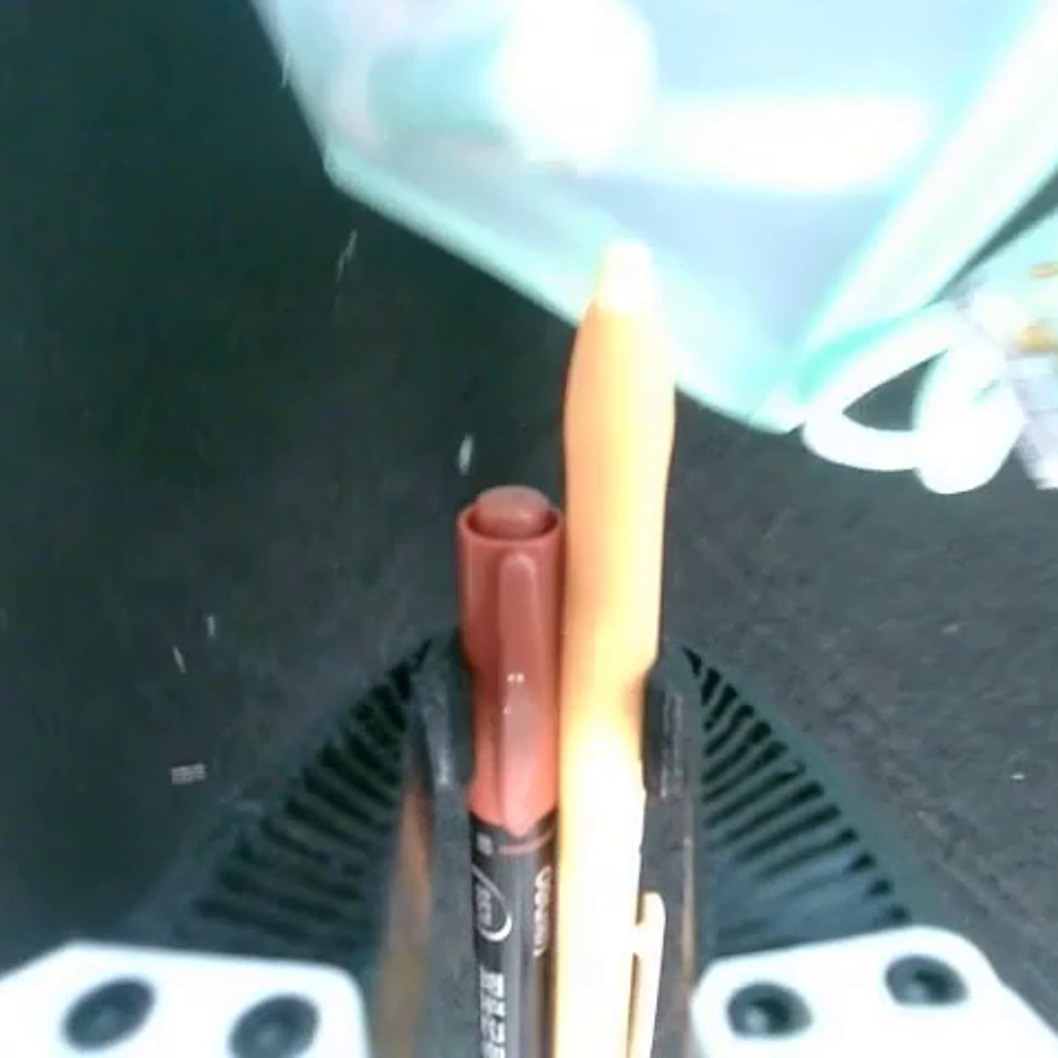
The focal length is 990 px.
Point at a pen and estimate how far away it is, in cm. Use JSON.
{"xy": [618, 430], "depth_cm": 11.9}
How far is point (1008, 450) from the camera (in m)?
0.274
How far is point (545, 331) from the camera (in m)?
0.250
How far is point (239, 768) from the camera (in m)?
0.244
